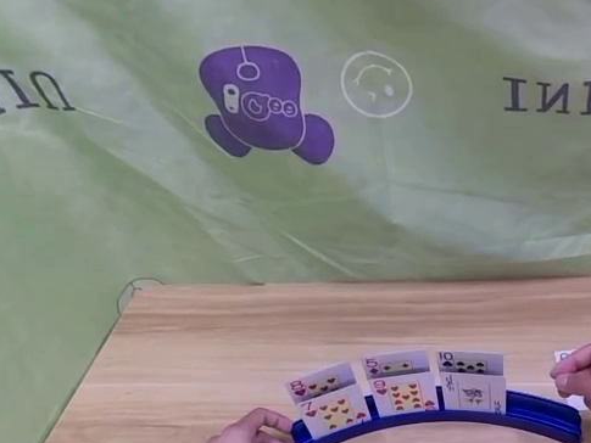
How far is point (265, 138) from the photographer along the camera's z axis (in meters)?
0.637

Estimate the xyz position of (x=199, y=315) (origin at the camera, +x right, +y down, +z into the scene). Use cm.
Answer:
(-12.6, 14.2, 79.8)

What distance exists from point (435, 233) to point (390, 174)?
9.7cm

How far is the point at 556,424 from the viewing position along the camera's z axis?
19.50 inches

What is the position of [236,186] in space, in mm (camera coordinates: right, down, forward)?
(-65, -42, 715)

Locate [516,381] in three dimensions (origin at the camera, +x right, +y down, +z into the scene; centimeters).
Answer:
(23.0, 18.5, 55.1)

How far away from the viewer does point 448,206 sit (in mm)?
651

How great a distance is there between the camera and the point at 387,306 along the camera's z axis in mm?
729

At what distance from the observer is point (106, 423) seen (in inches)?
26.84

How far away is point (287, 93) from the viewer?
2.003 ft

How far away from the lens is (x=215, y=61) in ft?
1.964

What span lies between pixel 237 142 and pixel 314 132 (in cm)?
8.9

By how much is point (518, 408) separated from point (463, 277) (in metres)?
0.253

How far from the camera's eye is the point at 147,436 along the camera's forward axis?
25.44 inches

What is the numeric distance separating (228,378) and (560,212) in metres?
0.450

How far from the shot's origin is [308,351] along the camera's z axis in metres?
0.694
